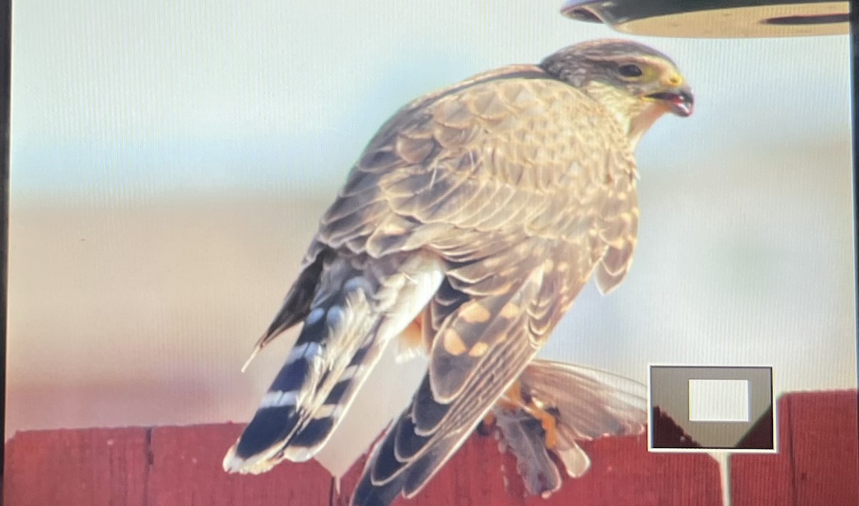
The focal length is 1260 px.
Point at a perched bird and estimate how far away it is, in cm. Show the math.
Pixel: (464, 253)
Edge pixels: (265, 469), (639, 46)
Size in the image = √((639 − 265)² + (469 − 46)²) = 565 px
Physical size ≈ 23.5 cm
Depth = focal length × physical size ÷ size in the image = 1260 × 23.5 ÷ 565 = 52.4 cm
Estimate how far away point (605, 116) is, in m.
0.537
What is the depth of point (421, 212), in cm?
52.3
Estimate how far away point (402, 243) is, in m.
0.522
